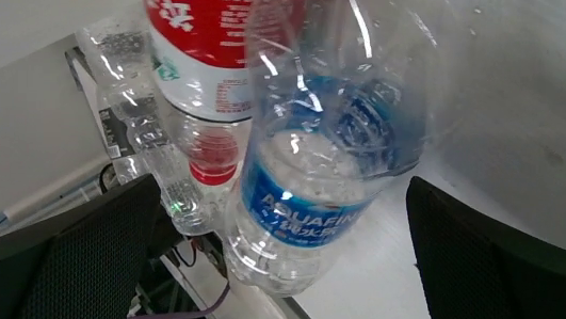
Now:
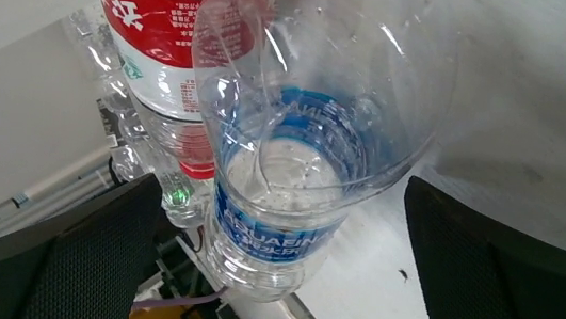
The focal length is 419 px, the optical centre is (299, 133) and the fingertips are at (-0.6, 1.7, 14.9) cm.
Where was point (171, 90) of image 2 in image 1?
[206, 90]
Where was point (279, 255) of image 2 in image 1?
[316, 238]
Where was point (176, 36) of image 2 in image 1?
[222, 37]
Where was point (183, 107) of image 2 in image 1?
[215, 107]
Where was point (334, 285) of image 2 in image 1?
[341, 286]
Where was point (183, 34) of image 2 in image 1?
[229, 35]
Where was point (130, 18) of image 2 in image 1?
[179, 20]
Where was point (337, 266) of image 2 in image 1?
[347, 265]
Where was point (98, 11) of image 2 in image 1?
[113, 21]
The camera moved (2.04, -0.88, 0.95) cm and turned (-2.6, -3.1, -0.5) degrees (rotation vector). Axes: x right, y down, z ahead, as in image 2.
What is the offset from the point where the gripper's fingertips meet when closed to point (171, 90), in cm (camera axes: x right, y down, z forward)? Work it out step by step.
Match in image 1: (206, 90)
Lens distortion: small
Corrected for the turn = (206, 90) rotated by (2.6, 3.1, 0.5) degrees = (230, 71)
Parallax in x = 230 - 171 = 59 px
Pixels from centre = 230 - 299 = -69 px
Depth = (focal length · move right - pixels from centre · move ahead) / parallax = (419 · 2.04 - (-69) · 0.95) / 59 = (854.76 - (-65.55)) / 59 = 920.31 / 59 = 15.6 cm
Right of the camera = (x - centre x) · depth / focal length = (171 - 299) · 15.6 / 419 = -4.8 cm
Down from the camera = (y - centre y) · depth / focal length = (90 - 133) · 15.6 / 419 = -1.6 cm
Offset = (right, down, depth) - fingertips = (-4.8, -1.6, 15.6) - (-0.6, 1.7, 14.9) = (-4.2, -3.3, 0.7) cm
Would the fingertips close on that exact spot? no
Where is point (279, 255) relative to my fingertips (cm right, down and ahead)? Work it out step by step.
Match in image 1: (316, 238)
Lens distortion: small
Corrected for the turn = (316, 238) rotated by (2.6, 3.1, 0.5) degrees = (338, 219)
Parallax in x = 338 - 279 = 59 px
Pixels from centre = 338 - 299 = 39 px
Depth = (focal length · move right - pixels from centre · move ahead) / parallax = (419 · 2.04 - 39 · 0.95) / 59 = (854.76 - 37.05) / 59 = 817.71 / 59 = 13.9 cm
Right of the camera = (x - centre x) · depth / focal length = (279 - 299) · 13.9 / 419 = -0.7 cm
Down from the camera = (y - centre y) · depth / focal length = (255 - 133) · 13.9 / 419 = 4.0 cm
Offset = (right, down, depth) - fingertips = (-0.7, 4.0, 13.9) - (-0.6, 1.7, 14.9) = (-0.1, 2.3, -1.0) cm
Would the fingertips close on that exact spot? maybe
